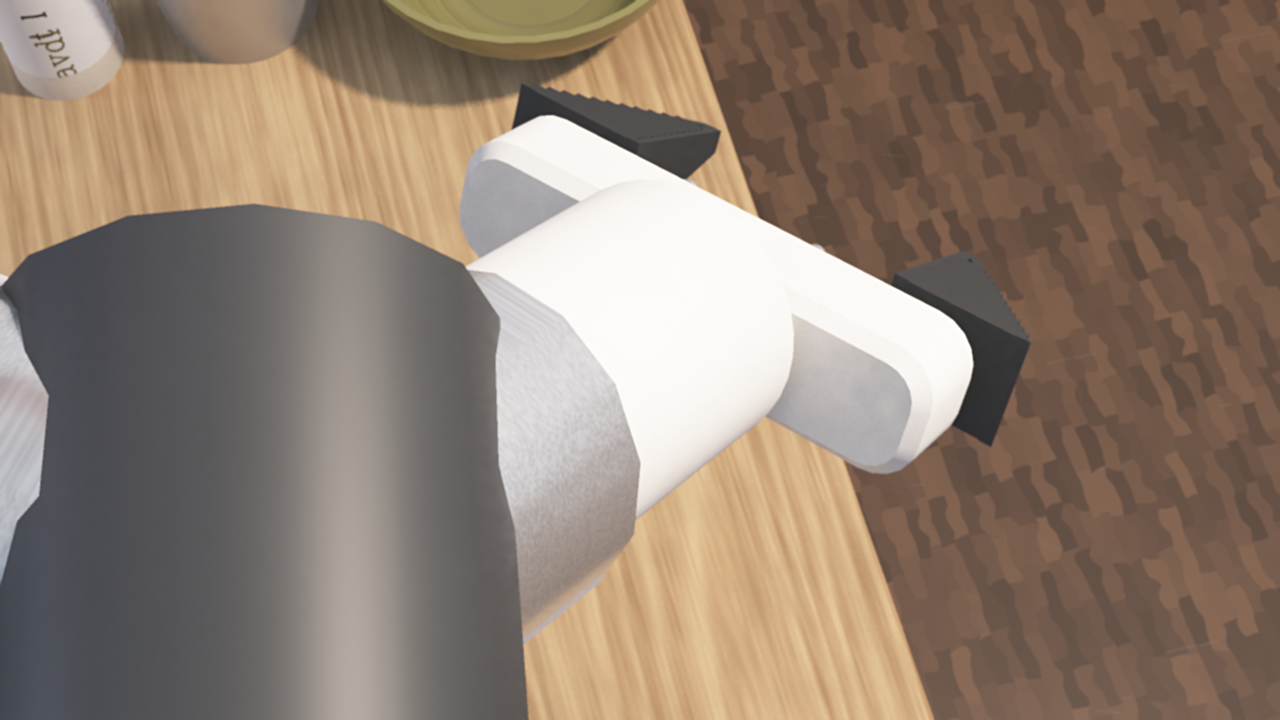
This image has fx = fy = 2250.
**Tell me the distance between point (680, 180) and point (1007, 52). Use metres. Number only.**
1.134

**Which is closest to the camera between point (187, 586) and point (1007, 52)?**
point (187, 586)

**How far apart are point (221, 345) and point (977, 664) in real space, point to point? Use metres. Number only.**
1.080

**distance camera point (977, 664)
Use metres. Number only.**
1.381

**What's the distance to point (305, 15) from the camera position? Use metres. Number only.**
0.865

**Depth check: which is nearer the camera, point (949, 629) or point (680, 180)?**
point (680, 180)

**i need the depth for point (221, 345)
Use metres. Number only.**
0.353

